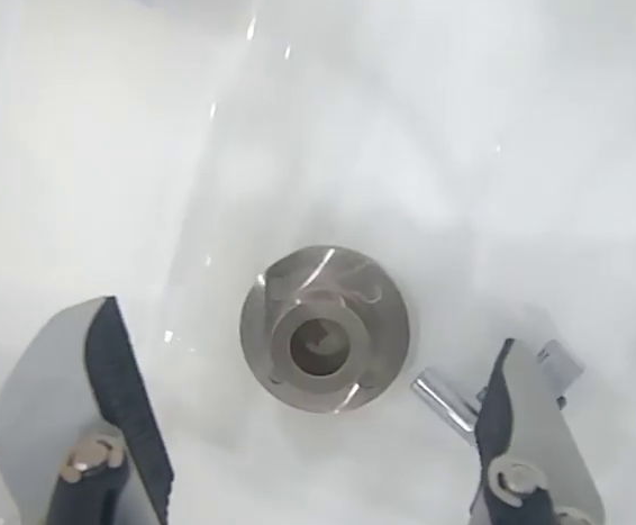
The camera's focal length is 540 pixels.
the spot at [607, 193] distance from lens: 173 mm
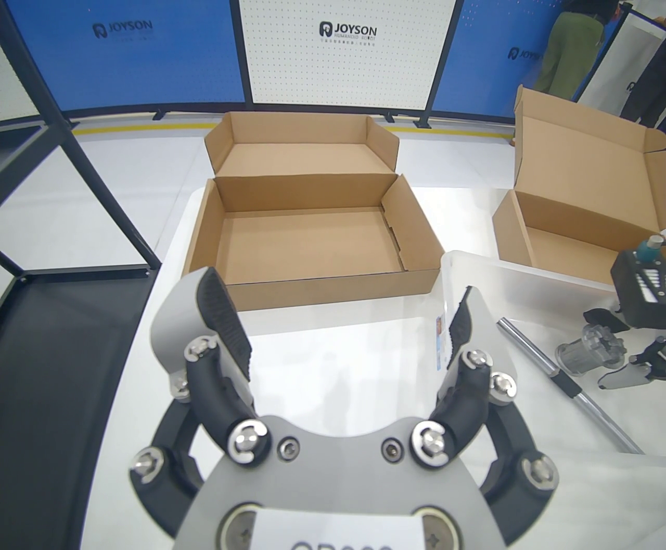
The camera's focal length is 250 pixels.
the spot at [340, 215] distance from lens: 479 mm
